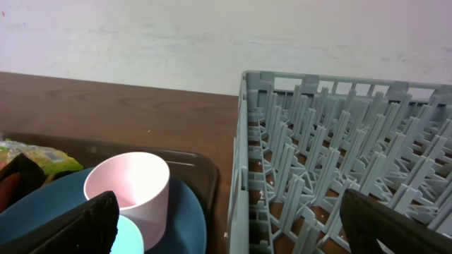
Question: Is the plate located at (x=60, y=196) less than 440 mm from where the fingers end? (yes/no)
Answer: Yes.

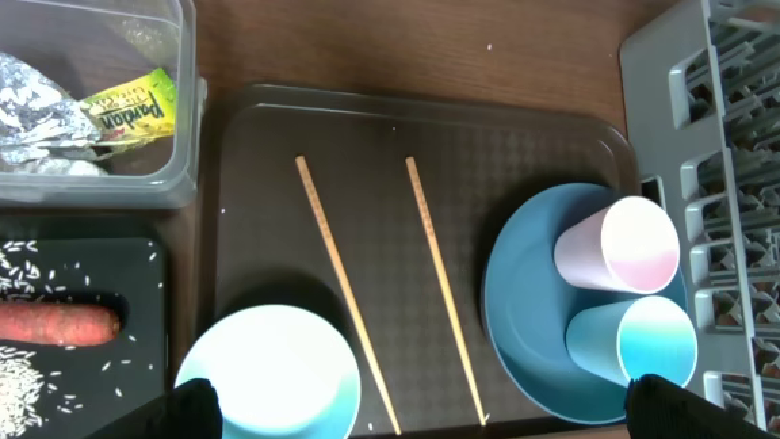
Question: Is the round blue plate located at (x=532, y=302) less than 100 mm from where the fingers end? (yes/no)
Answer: No.

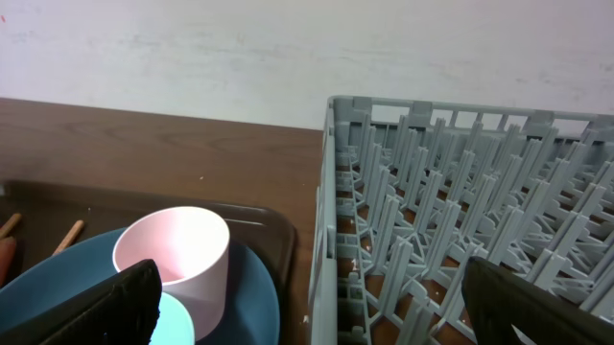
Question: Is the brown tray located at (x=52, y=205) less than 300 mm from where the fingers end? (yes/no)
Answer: No.

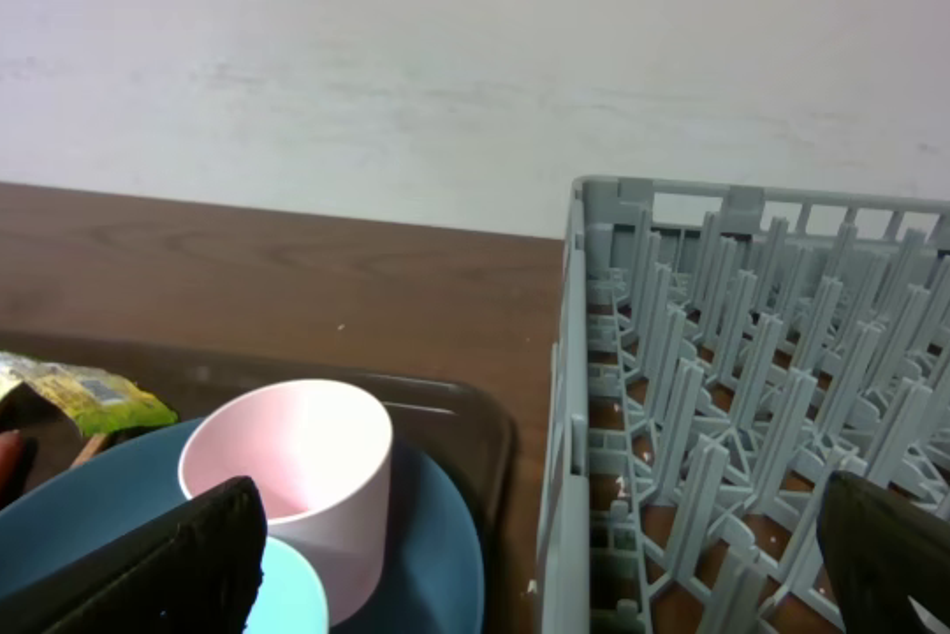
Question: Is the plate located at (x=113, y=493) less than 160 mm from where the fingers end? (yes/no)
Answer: No.

